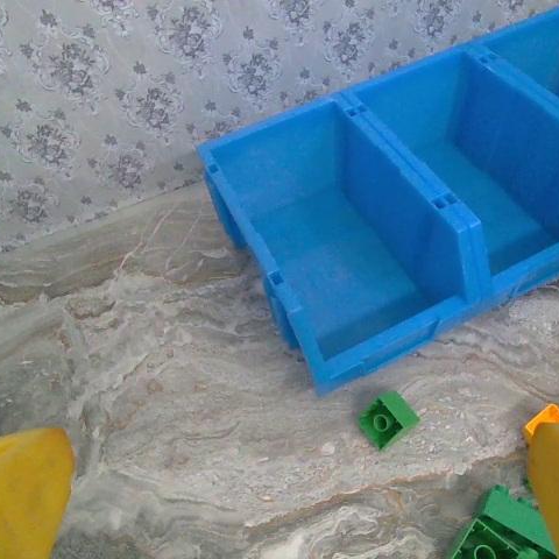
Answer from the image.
Input: Does the right half of the photo contain more or less of the green lego seen at (387, 418) than the left half?
Output: more
Input: Mirror this picture across its horizontal midline: is the blue bin seen at (400, 204) now left or right of centre?
Output: right
Input: To centre the blue bin seen at (400, 204) in the frame, would a right or left pan of the camera help?
Output: right
